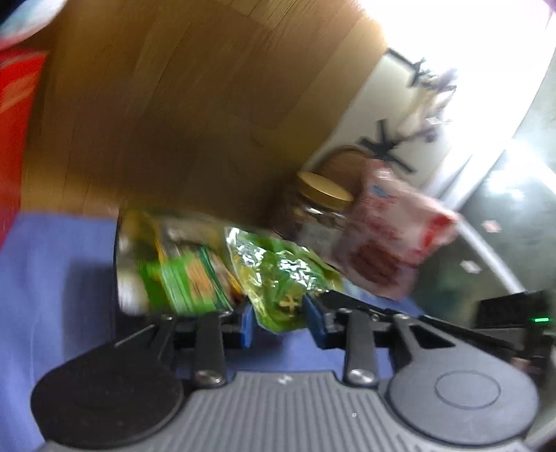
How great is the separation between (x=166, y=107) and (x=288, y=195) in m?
0.23

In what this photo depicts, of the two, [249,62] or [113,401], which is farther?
[249,62]

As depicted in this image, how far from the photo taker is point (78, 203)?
0.27m

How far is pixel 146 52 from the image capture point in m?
0.20

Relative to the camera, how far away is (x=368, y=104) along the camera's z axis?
15.15 inches

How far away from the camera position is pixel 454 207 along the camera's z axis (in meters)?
0.59

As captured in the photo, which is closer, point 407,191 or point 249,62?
point 249,62

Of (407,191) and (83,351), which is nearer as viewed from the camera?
(83,351)

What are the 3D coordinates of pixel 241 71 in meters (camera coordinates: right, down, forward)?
(-0.052, -0.202, 0.263)

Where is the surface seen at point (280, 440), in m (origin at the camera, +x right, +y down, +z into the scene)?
(-0.001, 0.040, 0.040)

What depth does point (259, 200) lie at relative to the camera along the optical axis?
437mm

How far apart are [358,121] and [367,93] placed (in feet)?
0.18

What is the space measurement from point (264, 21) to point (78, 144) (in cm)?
27.0

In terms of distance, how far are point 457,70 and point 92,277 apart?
57.9 cm

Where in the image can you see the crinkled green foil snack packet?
(281, 275)

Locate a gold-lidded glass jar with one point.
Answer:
(321, 205)

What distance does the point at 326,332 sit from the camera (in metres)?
0.10

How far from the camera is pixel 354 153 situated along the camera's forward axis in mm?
444

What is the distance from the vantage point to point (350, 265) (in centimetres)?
51.5
